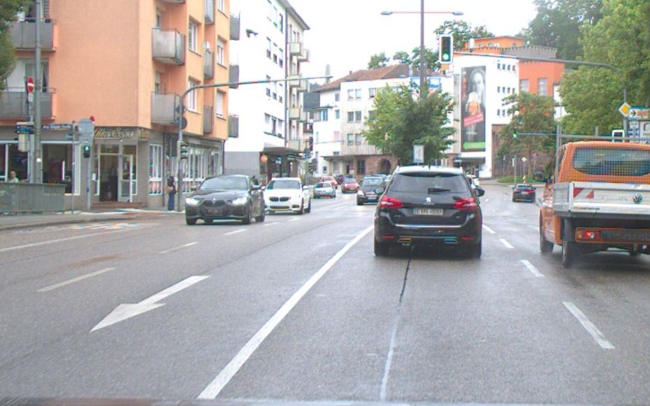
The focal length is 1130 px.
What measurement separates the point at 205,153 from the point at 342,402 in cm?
6079

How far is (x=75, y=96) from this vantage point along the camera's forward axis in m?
52.0

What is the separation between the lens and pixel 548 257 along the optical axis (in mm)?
17719

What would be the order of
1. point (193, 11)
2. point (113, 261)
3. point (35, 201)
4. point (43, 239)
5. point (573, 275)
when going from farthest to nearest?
point (193, 11)
point (35, 201)
point (43, 239)
point (113, 261)
point (573, 275)

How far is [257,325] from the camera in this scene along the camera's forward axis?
10.2 meters

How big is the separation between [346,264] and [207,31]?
50196mm

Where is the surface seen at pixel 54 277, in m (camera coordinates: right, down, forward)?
(-3.31, 0.87, 14.43)

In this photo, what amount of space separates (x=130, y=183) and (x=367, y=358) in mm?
46246

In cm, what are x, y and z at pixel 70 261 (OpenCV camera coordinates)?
(-365, 81, 1697)

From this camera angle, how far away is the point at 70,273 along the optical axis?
15145 millimetres

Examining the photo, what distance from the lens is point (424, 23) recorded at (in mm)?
63045

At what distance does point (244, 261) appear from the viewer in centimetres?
1635

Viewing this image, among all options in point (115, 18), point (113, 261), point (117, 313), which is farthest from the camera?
point (115, 18)

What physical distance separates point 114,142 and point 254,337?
45.6 metres

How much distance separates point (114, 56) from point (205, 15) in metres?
10.3

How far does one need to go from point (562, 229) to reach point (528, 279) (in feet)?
12.9

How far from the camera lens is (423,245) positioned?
1955 cm

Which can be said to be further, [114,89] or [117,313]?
[114,89]

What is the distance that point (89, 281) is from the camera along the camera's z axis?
46.0ft

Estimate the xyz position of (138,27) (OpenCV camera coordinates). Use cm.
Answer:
(-831, -753, 5175)

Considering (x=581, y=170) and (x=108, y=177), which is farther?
(x=108, y=177)

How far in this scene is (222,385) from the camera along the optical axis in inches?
305

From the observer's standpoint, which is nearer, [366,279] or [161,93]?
[366,279]
